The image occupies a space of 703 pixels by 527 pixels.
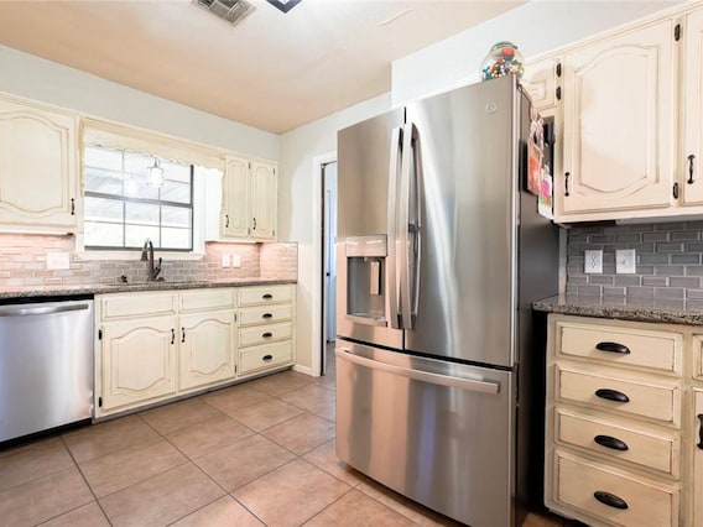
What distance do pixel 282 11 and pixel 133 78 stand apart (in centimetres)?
157

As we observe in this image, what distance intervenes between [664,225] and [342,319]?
5.47 feet

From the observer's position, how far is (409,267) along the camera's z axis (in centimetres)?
153

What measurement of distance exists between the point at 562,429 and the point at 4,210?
3.43m

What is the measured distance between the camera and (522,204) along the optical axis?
1.38m

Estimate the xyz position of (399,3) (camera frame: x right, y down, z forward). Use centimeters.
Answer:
(26, -142, 191)

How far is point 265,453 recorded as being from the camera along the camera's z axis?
2142 mm

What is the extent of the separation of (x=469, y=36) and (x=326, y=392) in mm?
2885

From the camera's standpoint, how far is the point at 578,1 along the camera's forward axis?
5.72 feet

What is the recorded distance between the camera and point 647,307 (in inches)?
52.6

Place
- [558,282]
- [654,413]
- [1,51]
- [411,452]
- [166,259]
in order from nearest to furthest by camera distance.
[654,413], [411,452], [558,282], [1,51], [166,259]

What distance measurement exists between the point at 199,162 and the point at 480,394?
125 inches

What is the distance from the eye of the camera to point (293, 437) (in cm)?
234

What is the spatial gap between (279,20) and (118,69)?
146cm

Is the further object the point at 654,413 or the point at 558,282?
the point at 558,282

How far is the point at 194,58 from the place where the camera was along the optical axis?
252 centimetres

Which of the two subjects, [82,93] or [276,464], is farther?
[82,93]

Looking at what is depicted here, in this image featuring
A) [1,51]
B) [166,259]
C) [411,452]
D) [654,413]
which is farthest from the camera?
[166,259]

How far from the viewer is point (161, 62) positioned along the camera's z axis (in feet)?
8.48

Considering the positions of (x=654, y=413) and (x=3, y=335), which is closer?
(x=654, y=413)

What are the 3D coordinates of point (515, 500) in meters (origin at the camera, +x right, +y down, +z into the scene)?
(0.65, 0.94, 1.36)

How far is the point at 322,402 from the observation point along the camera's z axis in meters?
2.91

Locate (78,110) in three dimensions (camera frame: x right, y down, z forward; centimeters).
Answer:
(-203, -114, 272)
